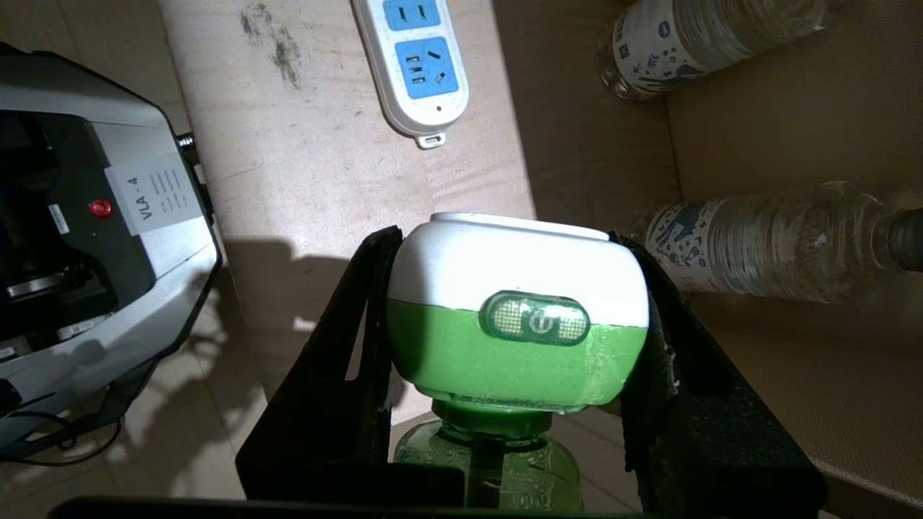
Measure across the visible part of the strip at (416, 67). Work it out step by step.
True size ≈ 5.6 cm
Edges: (373, 79), (460, 56)
Size in the image = √((460 − 373)² + (79 − 56)²) = 90 px
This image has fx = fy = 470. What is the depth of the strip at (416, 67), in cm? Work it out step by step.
Distance = focal length × true size ÷ size in the image = 470 × 5.6 ÷ 90 = 29.2 cm
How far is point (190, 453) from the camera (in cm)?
91.4
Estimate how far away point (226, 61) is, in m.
0.265
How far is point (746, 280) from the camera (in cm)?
29.5
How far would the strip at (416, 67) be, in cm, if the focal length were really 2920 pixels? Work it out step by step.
Distance = focal length × true size ÷ size in the image = 2920 × 5.6 ÷ 90 = 181.7 cm
